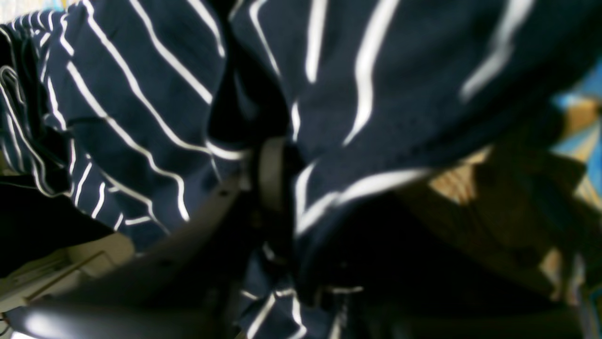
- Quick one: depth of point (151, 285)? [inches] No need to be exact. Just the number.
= 2
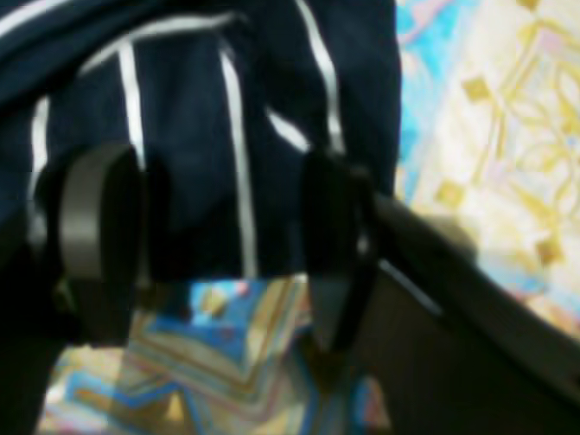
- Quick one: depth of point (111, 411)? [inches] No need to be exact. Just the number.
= 5
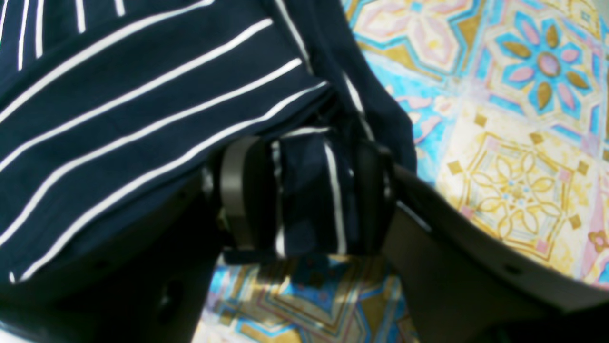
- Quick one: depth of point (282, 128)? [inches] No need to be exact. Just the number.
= 5
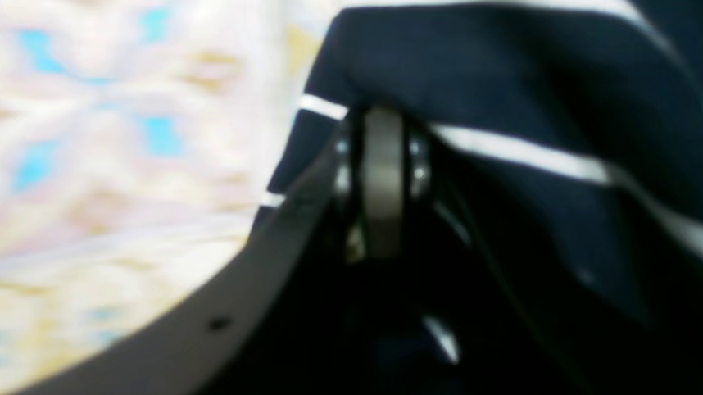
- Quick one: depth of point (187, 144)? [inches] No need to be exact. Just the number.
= 5
